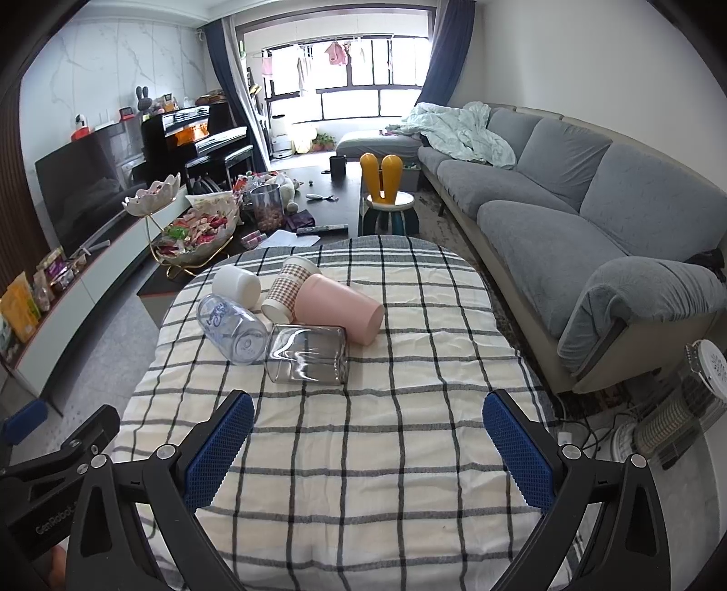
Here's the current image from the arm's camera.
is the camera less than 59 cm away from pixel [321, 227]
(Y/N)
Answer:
N
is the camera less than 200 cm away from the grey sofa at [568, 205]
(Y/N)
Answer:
Y
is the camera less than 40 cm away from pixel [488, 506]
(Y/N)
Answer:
Y
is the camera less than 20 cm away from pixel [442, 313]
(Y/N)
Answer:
N
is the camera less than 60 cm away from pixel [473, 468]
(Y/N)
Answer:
Y
